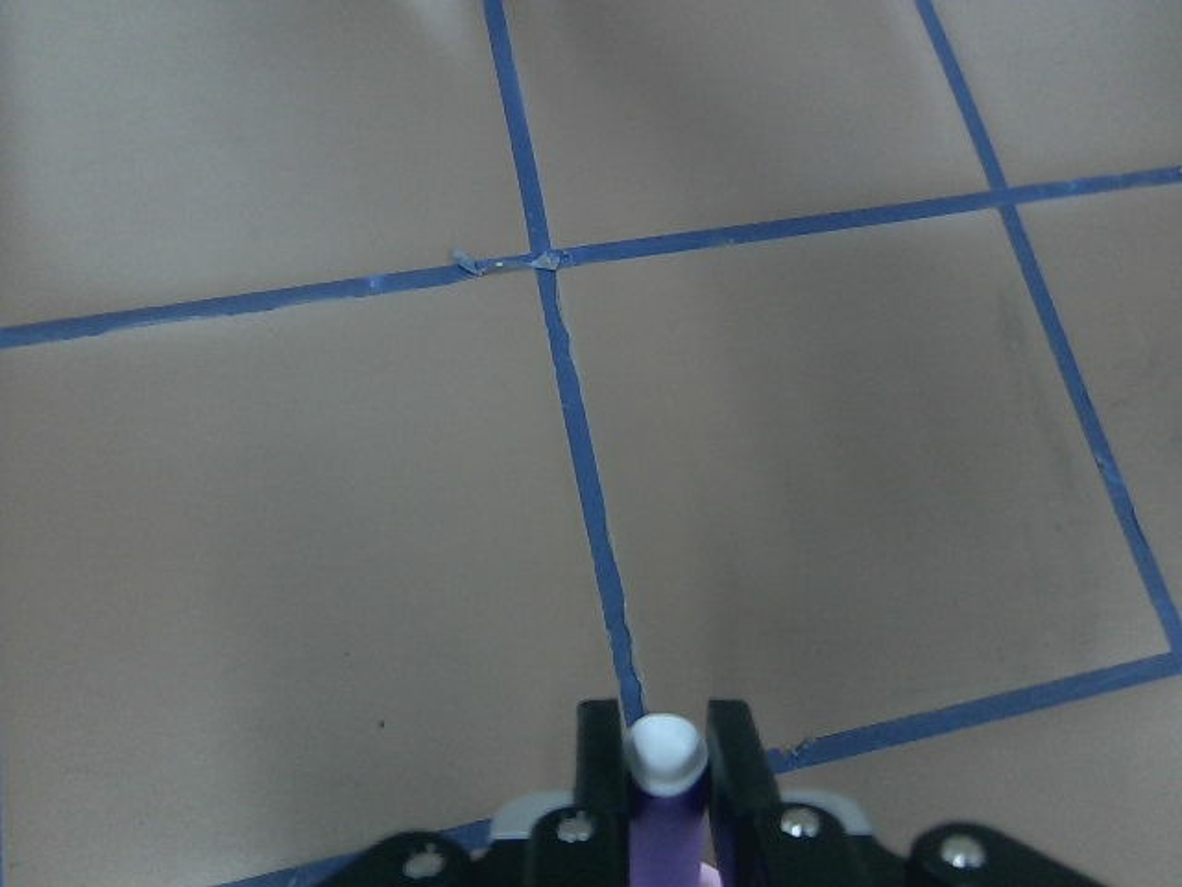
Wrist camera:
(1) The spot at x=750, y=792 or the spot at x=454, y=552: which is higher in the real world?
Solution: The spot at x=750, y=792
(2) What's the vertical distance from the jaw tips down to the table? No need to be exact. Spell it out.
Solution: Nineteen centimetres
